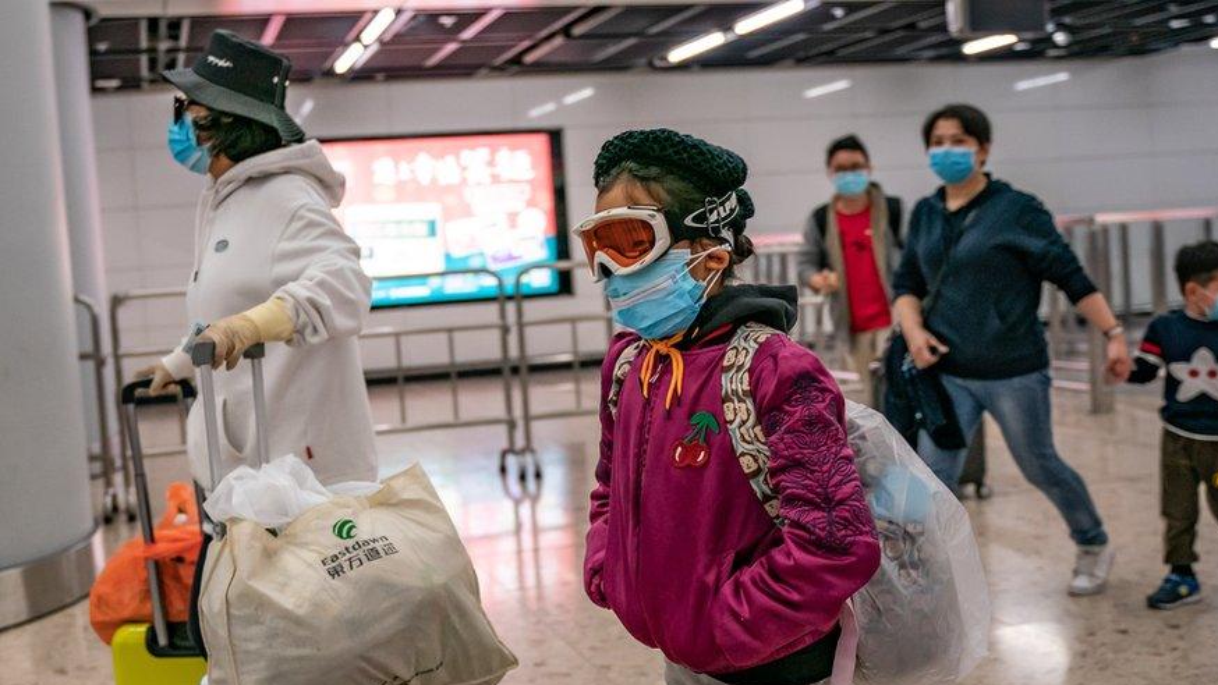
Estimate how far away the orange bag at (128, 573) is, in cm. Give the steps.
Edge pixels: (190, 484), (102, 642)
Physical size ≈ 42.9 cm
Size in pixels = √((190 − 102)² + (642 − 484)²) = 181 px
Focal length ≈ 1480 px
Depth = focal length × physical size ÷ size in pixels = 1480 × 42.9 ÷ 181 = 350.8 cm
